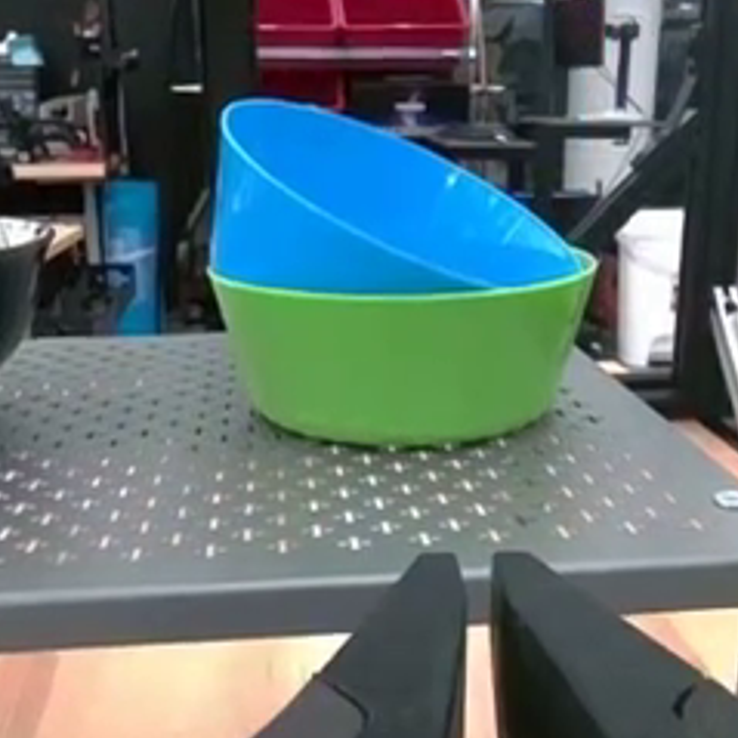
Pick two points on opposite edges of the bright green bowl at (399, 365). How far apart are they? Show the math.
Physical span ≈ 9.8 cm
Edge pixels: (236, 363), (569, 346)
Span in the image = sqrt((569 - 236)^2 + (363 - 346)^2) = 333 px
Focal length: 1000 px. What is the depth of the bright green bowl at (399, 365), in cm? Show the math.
Distance = focal length * physical span / span in the image = 1000 * 9.8 / 333 = 29.4 cm
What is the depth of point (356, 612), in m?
0.207
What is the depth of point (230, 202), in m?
0.292
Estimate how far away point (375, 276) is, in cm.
26.5
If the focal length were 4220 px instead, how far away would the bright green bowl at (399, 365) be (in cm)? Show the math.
Distance = focal length * physical span / span in the image = 4220 * 9.8 / 333 = 124.2 cm
